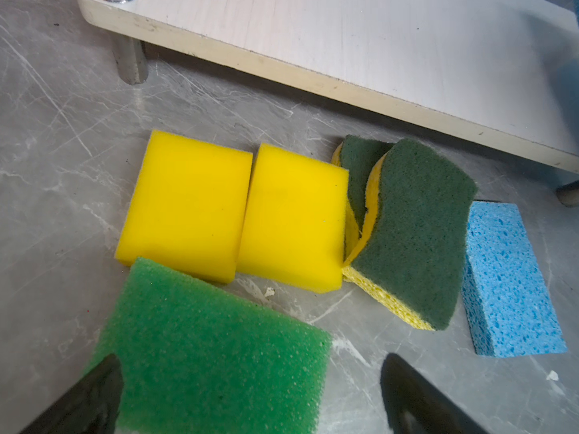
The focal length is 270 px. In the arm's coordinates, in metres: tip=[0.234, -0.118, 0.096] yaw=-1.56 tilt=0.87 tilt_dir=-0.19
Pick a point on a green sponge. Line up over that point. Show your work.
Green sponge: at (223, 365)
Where the gripper would land: (229, 360)
Error right in the picture: about -0.003 m
Error up in the picture: about -0.002 m
Picture right, in the arm's axes = (cos(yaw), sin(yaw)) = (cos(-1.56), sin(-1.56)) = (0.011, -1.000)
Picture up, in the arm's axes = (-sin(yaw), cos(yaw)) = (1.000, 0.011)
Move = error right * picture right + error up * picture up = -0.003 * (0.011, -1.000) + (-0.002) * (1.000, 0.011) = (-0.002, 0.003) m
Goal = tip + move = (0.234, -0.118) + (-0.002, 0.003) = (0.232, -0.115) m
Length of the move = sqrt((-0.002)^2 + 0.003^2) = 0.004 m
Lined up to begin with (within 0.02 m)? 0.004 < 0.02, so yes
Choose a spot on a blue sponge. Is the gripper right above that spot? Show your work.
Blue sponge: at (506, 297)
Where the gripper would land: (229, 360)
Error right in the picture: about 0.233 m
Error up in the picture: about 0.035 m
Picture right, in the arm's axes = (cos(yaw), sin(yaw)) = (cos(-1.56), sin(-1.56)) = (0.011, -1.000)
Picture up, in the arm's axes = (-sin(yaw), cos(yaw)) = (1.000, 0.011)
Move = error right * picture right + error up * picture up = 0.233 * (0.011, -1.000) + 0.035 * (1.000, 0.011) = (0.038, -0.233) m
Goal = tip + move = (0.234, -0.118) + (0.038, -0.233) = (0.272, -0.351) m
Length of the move = sqrt(0.038^2 + (-0.233)^2) = 0.236 m
Lined up (within 0.02 m)? 0.236 >= 0.02, so no
